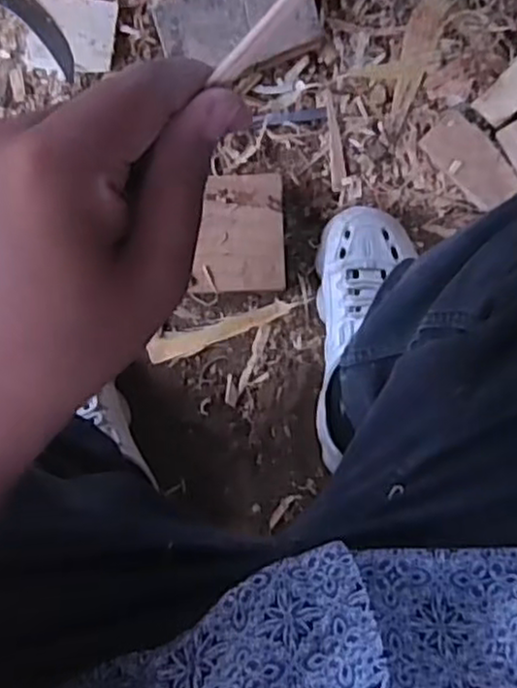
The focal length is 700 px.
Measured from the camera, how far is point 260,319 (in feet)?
2.524

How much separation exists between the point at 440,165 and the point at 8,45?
1.609 ft

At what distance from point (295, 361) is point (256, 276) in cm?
10.8

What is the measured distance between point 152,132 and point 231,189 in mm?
507

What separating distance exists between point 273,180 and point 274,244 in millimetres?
65

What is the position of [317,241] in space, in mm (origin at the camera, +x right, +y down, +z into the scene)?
(63, -112, 764)

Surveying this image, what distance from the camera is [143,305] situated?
0.226 meters

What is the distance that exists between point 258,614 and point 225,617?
0.016 meters

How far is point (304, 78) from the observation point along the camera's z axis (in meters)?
0.772

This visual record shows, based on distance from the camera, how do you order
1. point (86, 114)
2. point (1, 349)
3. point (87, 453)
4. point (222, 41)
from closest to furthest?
1. point (86, 114)
2. point (1, 349)
3. point (87, 453)
4. point (222, 41)

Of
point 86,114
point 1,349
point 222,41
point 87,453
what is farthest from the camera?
point 222,41

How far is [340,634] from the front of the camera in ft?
1.072

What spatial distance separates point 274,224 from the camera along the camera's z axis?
2.354 ft

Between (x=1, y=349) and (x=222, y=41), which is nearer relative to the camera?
(x=1, y=349)

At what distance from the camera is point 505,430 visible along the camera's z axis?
379 mm

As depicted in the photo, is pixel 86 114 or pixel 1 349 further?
pixel 1 349

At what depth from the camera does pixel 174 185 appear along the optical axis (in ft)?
0.736

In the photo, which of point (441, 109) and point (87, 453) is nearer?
point (87, 453)

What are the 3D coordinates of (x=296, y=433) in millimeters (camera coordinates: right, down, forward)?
(40, 96, 768)

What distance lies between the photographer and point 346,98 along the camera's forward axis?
0.769m

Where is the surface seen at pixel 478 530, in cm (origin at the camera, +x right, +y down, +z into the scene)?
(11.7, 9.9, 38.8)

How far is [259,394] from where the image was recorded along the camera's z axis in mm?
766
